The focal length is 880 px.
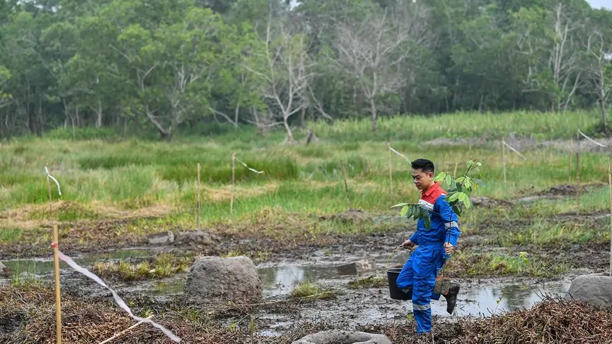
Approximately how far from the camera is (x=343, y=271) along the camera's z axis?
10.7 meters

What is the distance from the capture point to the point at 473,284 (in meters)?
9.65

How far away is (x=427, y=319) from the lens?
6.50 m

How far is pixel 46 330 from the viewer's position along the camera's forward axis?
6701 millimetres

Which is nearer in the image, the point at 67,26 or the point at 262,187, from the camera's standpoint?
the point at 262,187

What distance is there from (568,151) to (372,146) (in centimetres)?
788

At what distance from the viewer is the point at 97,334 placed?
263 inches

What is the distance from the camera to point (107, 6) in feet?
170

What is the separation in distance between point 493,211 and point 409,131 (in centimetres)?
2538

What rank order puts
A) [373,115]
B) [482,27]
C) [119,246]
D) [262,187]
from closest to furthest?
[119,246] < [262,187] < [373,115] < [482,27]

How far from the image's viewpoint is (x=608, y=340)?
581cm

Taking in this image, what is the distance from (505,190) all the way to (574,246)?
7.50 meters

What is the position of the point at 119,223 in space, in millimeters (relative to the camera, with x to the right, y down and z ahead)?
(-3276, 908, 15426)

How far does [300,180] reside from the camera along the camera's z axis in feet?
68.4

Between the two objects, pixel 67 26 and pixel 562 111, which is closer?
pixel 562 111

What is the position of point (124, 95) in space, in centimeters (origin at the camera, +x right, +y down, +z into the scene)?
(-950, -401, 4613)

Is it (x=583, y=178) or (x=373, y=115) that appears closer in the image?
(x=583, y=178)

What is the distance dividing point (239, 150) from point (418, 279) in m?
26.4

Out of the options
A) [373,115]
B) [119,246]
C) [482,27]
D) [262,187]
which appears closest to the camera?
[119,246]

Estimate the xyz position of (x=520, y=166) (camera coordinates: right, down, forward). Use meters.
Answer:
(5.83, -0.16, 23.98)

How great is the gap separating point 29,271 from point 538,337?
752cm

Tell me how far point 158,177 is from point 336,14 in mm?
41206

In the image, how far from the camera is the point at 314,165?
24160 millimetres
